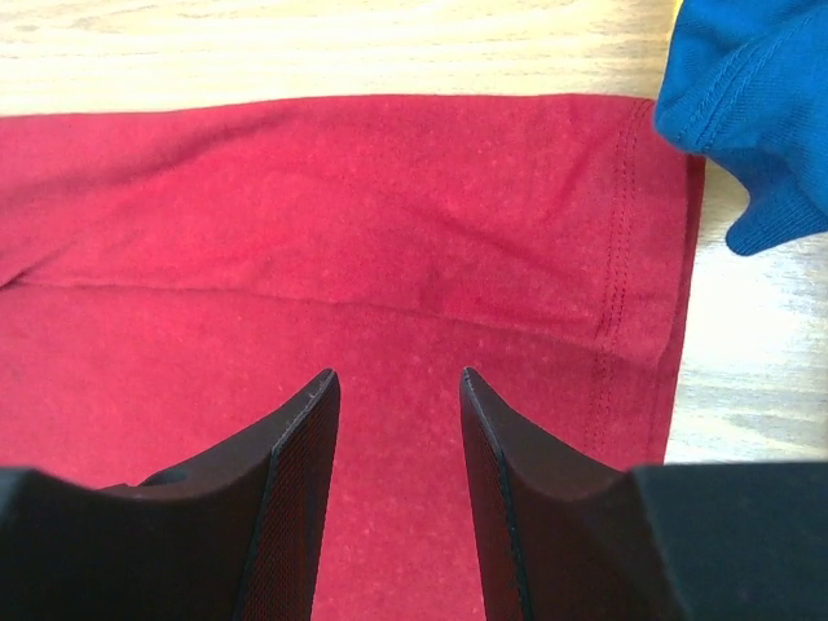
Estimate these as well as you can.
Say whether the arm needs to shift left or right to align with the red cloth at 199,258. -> left
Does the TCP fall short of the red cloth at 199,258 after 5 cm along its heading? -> yes
